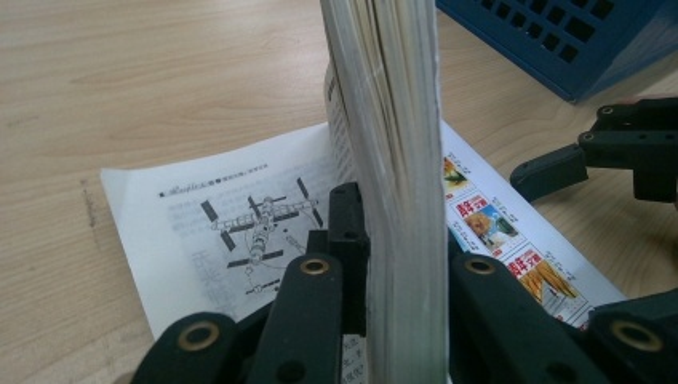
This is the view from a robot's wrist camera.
Depth estimate for the spot at (x=371, y=271), please. (Unit: m) Number only.
0.081
How far do you reckon the spot at (x=371, y=271) is from the spot at (x=112, y=90) (m)? Number only.
0.211
camera distance: the spot at (x=443, y=335) less than the spot at (x=622, y=80)? (yes/no)
yes
Is the camera closer to the spot at (x=496, y=196) than to the spot at (x=541, y=362)? (yes/no)
no
i need the depth for the spot at (x=319, y=87)
(Unit: m) Number only.
0.246
What's the z-distance of the spot at (x=112, y=90) from the camera (m)? Number only.
0.210
